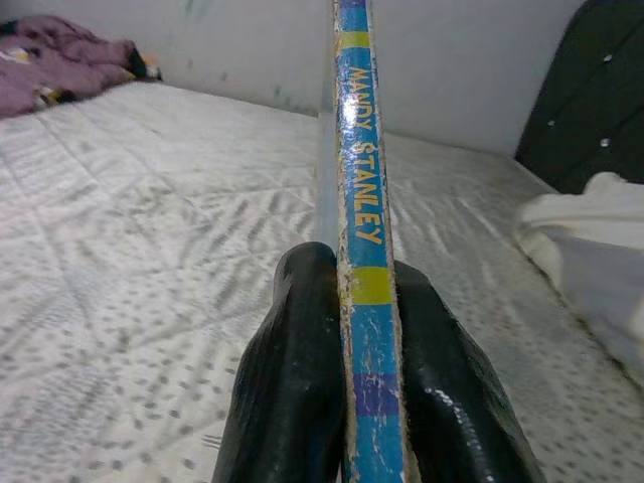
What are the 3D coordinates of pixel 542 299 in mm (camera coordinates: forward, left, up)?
(566, -306, -85)

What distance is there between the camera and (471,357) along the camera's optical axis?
6.3 cm

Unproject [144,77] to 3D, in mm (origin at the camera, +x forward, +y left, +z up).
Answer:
(1326, 586, 524)

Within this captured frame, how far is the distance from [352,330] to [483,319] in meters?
0.47

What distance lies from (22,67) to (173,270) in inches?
37.43

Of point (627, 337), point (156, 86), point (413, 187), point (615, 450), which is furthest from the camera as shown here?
point (156, 86)

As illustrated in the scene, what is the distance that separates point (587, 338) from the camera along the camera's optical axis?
0.50 metres

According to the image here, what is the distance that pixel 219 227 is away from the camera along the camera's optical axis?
1.842 ft

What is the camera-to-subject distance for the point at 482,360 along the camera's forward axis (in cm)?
6.4

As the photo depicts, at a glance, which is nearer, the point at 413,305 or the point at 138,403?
the point at 413,305

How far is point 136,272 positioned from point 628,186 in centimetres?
67.5

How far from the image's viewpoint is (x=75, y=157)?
0.68 m

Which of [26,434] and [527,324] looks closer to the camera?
[26,434]

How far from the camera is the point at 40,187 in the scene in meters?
0.56

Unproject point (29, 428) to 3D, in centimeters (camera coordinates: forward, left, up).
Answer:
(26.5, 19.2, -12.4)

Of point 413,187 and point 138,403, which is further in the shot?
point 413,187

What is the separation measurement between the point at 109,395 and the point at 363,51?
307 millimetres

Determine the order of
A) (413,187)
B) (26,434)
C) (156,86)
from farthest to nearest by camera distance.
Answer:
(156,86)
(413,187)
(26,434)

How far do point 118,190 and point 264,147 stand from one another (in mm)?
401

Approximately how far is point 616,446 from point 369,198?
0.42m

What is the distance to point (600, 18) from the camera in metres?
1.07

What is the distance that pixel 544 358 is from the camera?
17.59 inches

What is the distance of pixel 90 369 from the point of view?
0.31 m
